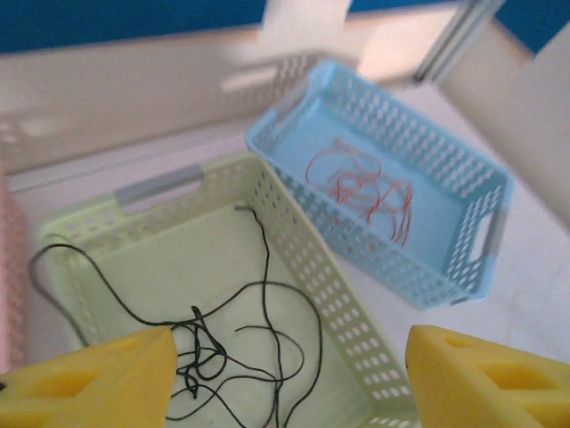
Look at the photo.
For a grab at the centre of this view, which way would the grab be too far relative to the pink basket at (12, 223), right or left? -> right
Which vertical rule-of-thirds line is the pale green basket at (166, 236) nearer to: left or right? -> left
